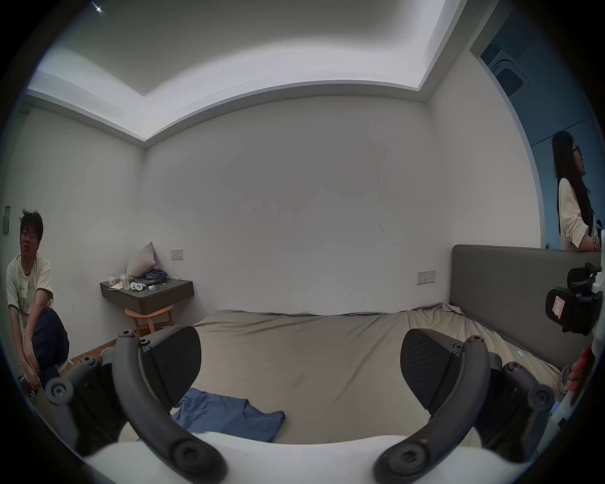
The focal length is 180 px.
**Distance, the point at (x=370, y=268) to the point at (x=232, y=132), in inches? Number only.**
65.6

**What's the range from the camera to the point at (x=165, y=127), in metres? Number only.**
1.345

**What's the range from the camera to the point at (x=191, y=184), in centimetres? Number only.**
143.3

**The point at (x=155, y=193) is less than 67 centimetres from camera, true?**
no

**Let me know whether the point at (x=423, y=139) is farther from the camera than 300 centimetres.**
no

